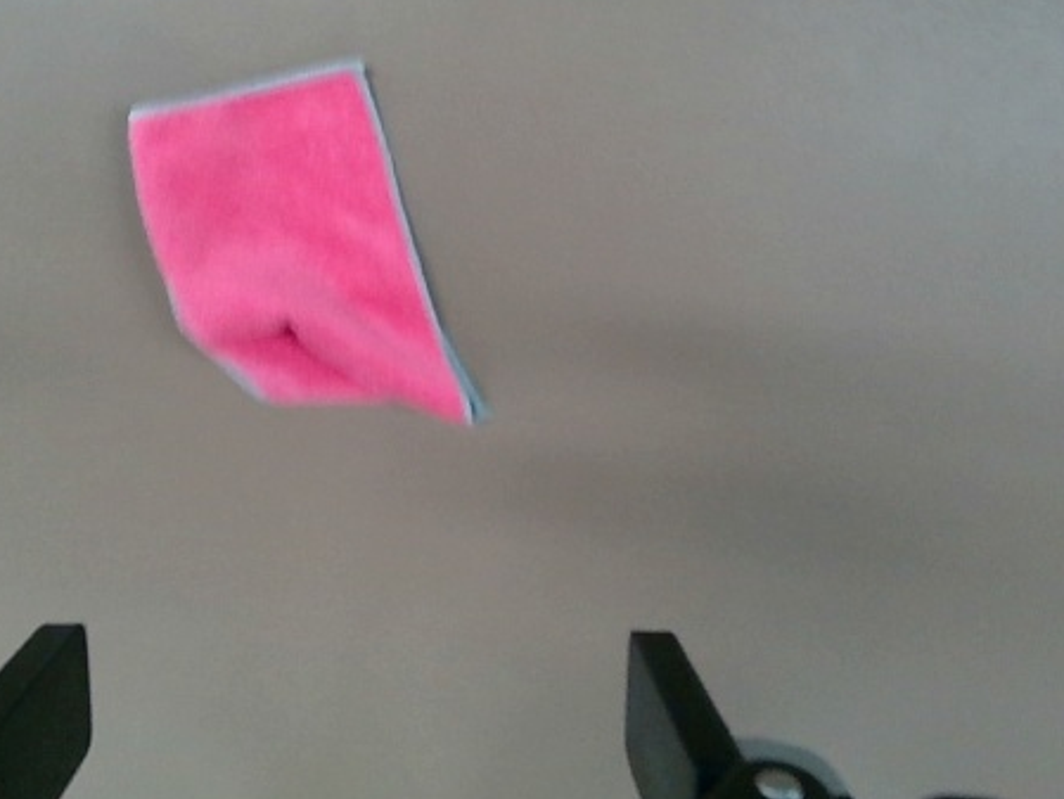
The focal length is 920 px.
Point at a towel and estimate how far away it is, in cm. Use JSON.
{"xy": [276, 226], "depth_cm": 50.5}
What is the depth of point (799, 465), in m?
0.549
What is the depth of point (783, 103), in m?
0.497
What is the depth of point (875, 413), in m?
0.541
